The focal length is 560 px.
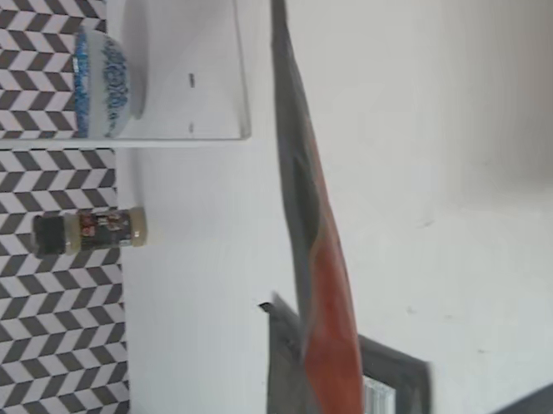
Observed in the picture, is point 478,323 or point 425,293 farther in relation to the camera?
point 425,293

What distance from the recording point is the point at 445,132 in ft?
0.621

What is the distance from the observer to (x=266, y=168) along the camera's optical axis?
0.314m

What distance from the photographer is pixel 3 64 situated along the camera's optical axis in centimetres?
71.3

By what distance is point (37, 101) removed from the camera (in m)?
0.729

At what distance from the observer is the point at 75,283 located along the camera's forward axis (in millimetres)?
744

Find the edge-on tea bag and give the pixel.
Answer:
(310,204)

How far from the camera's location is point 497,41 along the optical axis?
0.543 ft

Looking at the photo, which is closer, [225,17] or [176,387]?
[225,17]

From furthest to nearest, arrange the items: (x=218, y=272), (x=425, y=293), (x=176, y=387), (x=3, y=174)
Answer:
(x=3, y=174) > (x=176, y=387) > (x=218, y=272) > (x=425, y=293)

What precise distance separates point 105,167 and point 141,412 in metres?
0.295

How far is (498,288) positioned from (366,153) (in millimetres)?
77

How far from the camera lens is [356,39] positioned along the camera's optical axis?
229 mm

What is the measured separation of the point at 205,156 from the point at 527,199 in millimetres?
267

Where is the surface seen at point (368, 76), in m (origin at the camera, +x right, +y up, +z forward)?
(0.039, 0.051, 0.224)

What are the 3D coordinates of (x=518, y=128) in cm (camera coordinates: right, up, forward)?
(7.4, 2.3, 16.3)

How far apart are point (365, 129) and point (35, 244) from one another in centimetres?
41.9

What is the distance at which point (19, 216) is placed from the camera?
72.0 centimetres
